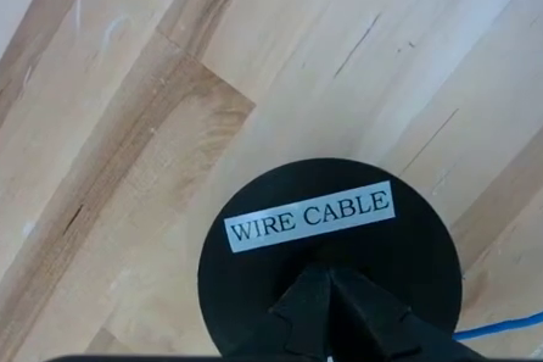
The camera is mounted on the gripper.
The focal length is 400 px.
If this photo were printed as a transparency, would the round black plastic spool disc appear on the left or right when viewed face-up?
right
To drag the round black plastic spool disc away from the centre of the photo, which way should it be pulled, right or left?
right
